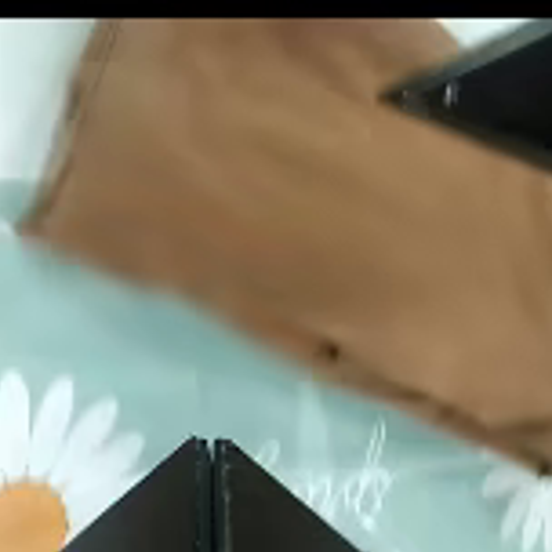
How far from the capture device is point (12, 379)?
32.6cm

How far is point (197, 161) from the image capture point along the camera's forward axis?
0.38 meters

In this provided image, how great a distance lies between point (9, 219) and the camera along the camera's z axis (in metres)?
0.33

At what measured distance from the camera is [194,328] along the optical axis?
0.37 metres

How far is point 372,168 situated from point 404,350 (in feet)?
0.30

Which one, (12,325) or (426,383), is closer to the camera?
(12,325)

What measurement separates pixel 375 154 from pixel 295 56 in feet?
0.20

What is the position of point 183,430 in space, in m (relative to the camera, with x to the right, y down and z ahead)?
(-0.039, 0.066, 0.367)

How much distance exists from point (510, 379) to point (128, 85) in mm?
254

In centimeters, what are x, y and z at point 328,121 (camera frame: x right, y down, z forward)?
(2.4, -7.2, 41.8)

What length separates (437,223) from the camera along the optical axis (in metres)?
0.45

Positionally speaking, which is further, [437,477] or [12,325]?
[437,477]

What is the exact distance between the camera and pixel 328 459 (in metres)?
0.41

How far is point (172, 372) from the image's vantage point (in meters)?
0.36

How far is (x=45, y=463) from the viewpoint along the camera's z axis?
1.087ft

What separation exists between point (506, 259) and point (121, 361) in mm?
229

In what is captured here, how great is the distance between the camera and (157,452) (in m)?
0.36

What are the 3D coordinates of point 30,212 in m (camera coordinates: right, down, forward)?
(-0.094, -0.025, 0.334)

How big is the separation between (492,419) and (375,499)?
0.272 feet

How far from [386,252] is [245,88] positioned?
108 millimetres
